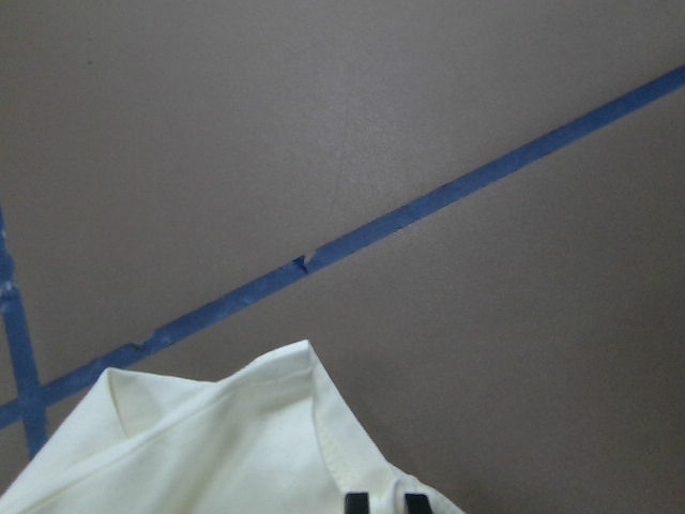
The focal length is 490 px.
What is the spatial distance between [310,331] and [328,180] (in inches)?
2.98

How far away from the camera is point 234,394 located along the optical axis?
0.187 metres

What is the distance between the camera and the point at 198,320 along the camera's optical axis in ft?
0.707

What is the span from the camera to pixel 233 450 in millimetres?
182

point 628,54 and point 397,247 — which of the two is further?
point 628,54

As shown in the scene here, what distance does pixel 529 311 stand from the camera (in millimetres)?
201

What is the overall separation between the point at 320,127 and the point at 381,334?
0.114 m

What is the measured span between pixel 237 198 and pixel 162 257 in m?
0.045

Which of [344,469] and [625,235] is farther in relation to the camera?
[625,235]

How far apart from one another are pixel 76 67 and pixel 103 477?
237 millimetres

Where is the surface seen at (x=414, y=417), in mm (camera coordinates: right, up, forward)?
(27, -61, 188)

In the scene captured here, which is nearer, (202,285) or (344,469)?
(344,469)

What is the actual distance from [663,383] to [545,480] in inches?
2.28

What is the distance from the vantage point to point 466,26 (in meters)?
0.273

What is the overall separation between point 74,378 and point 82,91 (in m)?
0.170

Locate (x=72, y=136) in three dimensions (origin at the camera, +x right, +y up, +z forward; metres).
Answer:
(-0.149, 0.065, 0.272)

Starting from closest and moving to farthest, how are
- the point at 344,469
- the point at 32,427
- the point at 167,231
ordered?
1. the point at 344,469
2. the point at 32,427
3. the point at 167,231

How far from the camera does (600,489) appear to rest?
171 mm

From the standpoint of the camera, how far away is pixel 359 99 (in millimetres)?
260

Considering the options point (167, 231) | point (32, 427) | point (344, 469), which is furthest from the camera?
point (167, 231)

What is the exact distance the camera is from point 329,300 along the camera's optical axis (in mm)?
213

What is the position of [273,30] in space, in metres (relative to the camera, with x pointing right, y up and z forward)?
(-0.041, 0.131, 0.289)

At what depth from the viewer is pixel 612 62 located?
0.250m
